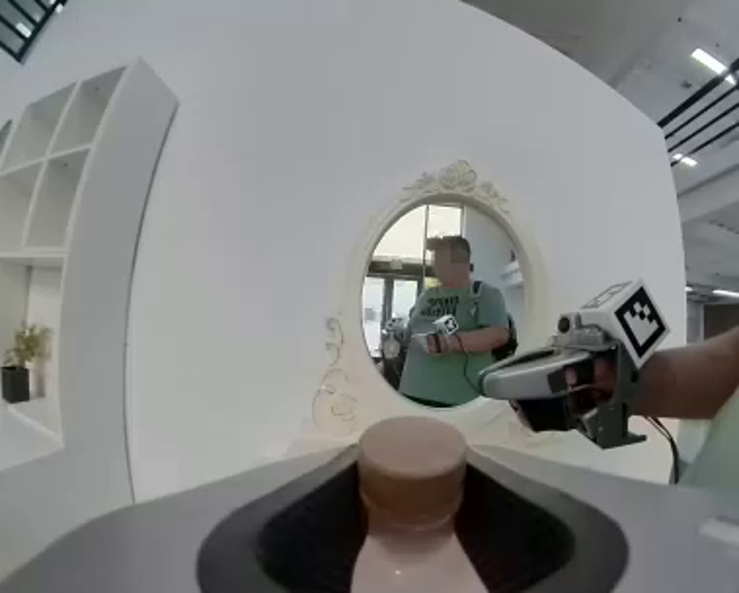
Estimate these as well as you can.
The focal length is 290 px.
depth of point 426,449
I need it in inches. Somewhere near 3.3 in.
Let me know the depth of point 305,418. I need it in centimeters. I'd say 77.1 cm.
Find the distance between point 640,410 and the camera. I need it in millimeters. Roughly 215 mm.
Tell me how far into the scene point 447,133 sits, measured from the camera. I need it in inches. Close to 32.0 in.
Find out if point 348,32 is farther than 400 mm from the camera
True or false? true
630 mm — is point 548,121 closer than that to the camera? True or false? false
